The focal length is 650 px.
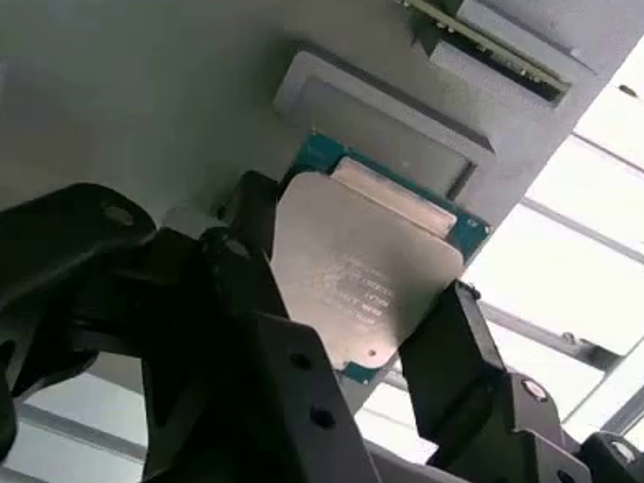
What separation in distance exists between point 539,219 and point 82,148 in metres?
0.135

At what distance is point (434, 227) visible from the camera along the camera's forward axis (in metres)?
0.140

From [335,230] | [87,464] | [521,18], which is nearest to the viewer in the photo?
[335,230]

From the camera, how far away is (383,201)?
0.450 feet

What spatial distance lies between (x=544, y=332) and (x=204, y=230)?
0.143 metres

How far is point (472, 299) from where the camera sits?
145 mm

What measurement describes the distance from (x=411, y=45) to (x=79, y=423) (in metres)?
0.183

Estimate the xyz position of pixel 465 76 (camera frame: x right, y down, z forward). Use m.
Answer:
(0.032, -0.037, 0.150)

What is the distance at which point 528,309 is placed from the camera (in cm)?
21.3

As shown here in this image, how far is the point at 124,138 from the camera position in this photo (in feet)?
0.598

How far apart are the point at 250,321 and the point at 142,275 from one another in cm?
2.4

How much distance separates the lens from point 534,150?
18.0 cm

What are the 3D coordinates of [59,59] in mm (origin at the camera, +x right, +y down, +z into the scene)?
(-69, -48, 173)

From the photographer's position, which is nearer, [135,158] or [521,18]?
[521,18]

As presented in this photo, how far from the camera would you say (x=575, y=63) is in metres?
0.148

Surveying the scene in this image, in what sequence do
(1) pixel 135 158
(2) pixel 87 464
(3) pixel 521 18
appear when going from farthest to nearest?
1. (2) pixel 87 464
2. (1) pixel 135 158
3. (3) pixel 521 18

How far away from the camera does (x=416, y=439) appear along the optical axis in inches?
9.62

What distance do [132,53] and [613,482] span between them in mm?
147

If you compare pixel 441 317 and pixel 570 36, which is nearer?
pixel 441 317

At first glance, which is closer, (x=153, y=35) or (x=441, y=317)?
(x=441, y=317)

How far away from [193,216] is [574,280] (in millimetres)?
135

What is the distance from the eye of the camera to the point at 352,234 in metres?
0.138

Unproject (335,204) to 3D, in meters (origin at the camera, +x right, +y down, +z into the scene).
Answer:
(0.003, -0.007, 0.135)
